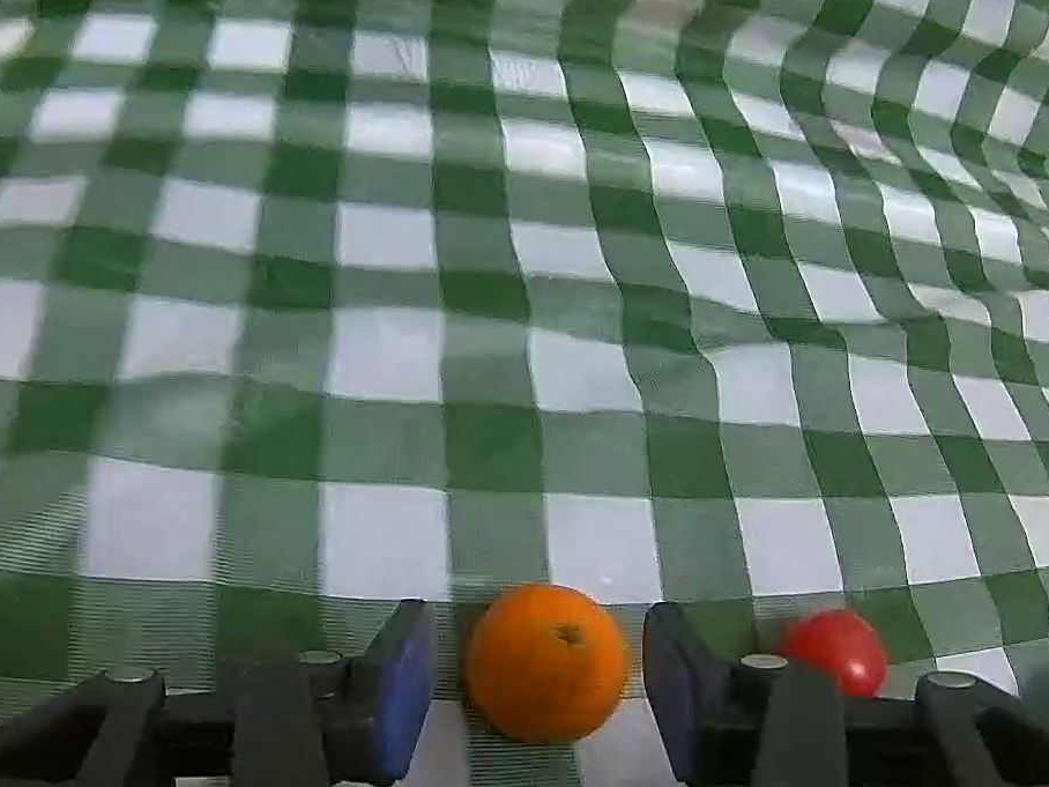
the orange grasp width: 38 millimetres
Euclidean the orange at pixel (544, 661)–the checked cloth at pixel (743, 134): 291 millimetres
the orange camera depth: 189 millimetres
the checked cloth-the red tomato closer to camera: the red tomato
